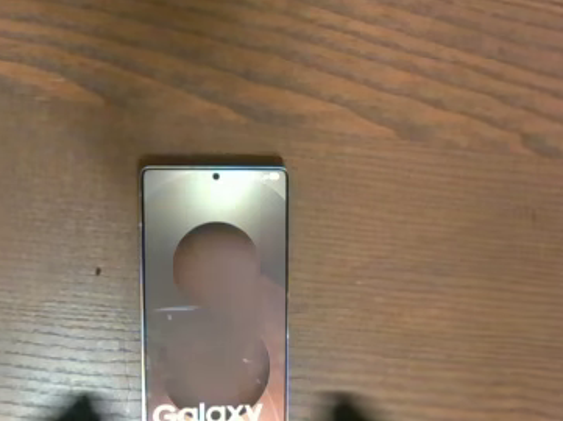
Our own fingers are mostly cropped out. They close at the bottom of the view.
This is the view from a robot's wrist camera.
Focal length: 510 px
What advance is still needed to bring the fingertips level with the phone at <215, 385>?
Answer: Around 13.5 cm to go.
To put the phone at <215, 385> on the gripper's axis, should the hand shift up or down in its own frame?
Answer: Go down.
